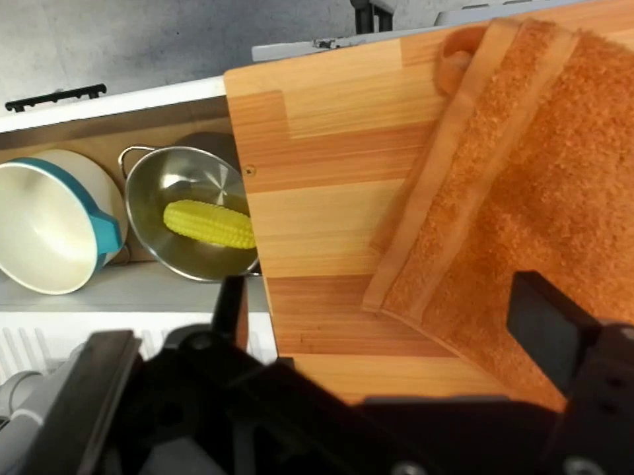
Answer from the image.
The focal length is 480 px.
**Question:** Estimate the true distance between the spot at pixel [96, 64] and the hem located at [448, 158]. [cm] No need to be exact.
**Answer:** 89 cm.

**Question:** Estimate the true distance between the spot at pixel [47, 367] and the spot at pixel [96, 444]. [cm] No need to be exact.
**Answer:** 42 cm.

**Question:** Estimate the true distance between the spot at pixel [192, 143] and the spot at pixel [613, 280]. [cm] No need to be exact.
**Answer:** 29 cm.

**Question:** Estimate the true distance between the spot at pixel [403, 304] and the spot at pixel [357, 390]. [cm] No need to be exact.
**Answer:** 9 cm.

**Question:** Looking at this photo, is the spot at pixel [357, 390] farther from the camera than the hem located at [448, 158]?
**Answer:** Yes.

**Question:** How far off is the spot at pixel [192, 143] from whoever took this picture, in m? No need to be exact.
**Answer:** 0.36 m.

